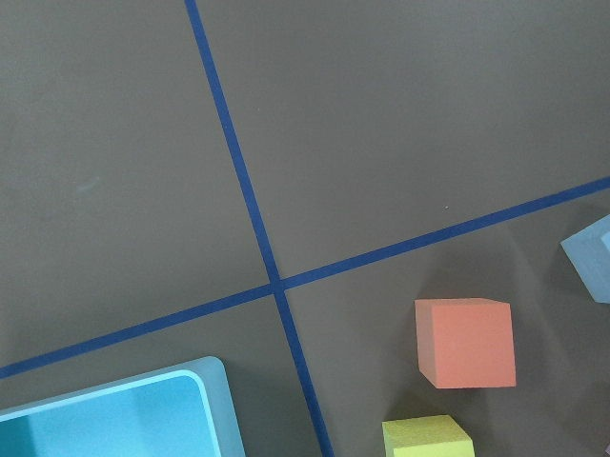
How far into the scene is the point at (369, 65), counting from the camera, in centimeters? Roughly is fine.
41 cm
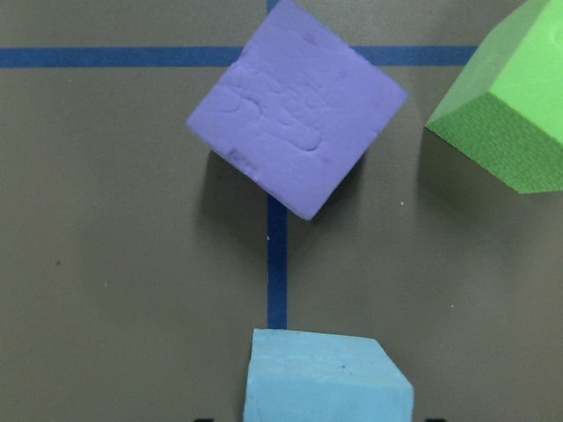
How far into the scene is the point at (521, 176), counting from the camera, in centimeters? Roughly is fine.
19 cm
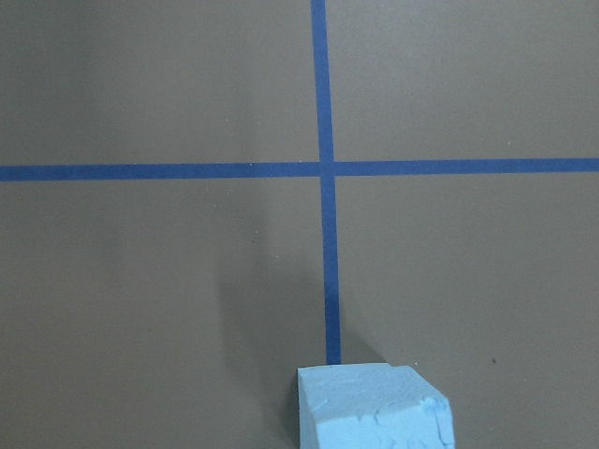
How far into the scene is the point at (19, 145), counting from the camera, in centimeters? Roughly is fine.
30 cm
